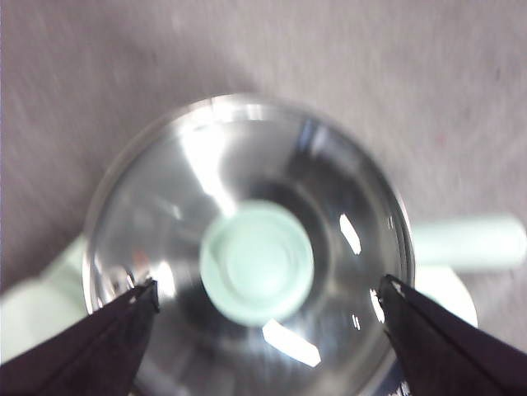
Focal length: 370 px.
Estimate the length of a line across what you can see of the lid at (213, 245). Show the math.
Real size ≈ 15.4 cm
Edges: (88, 245), (410, 245)
Apparent size = 410 − 88 = 322 px
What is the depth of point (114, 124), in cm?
33.2
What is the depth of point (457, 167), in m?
0.350
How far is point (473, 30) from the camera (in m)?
0.369
